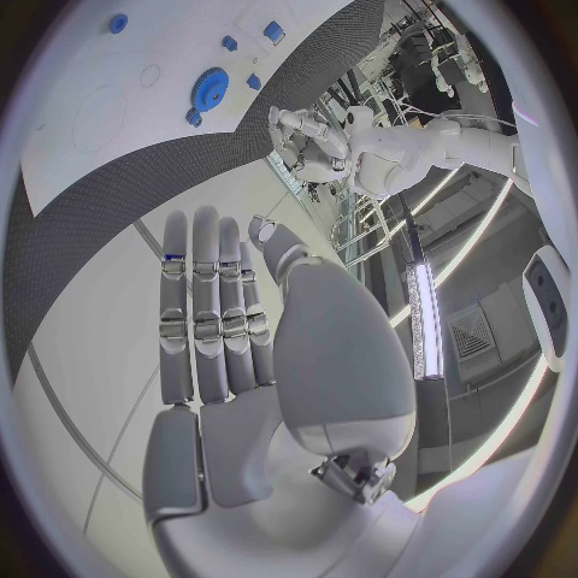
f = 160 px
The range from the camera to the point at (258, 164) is 4 ft.
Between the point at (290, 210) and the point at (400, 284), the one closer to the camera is the point at (290, 210).
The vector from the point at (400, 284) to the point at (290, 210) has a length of 7 ft.
